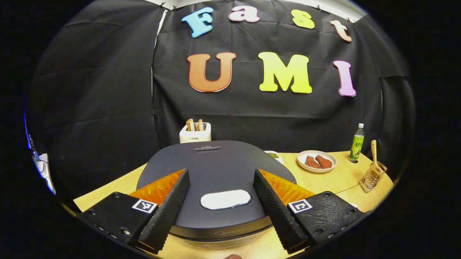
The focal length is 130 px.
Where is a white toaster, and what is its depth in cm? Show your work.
Pixel: (194, 133)
Opposite edges: (179, 133), (211, 131)
Apparent size = √((211 − 179)² + (133 − 131)²) = 32 px
Actual size ≈ 12.5 cm
Depth = focal length × actual size ÷ apparent size = 130 × 12.5 ÷ 32 = 50.8 cm
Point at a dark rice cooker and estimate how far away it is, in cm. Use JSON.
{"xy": [214, 168], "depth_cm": 17.2}
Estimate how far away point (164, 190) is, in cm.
8.9
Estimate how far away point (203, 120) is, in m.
0.820
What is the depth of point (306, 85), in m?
0.713
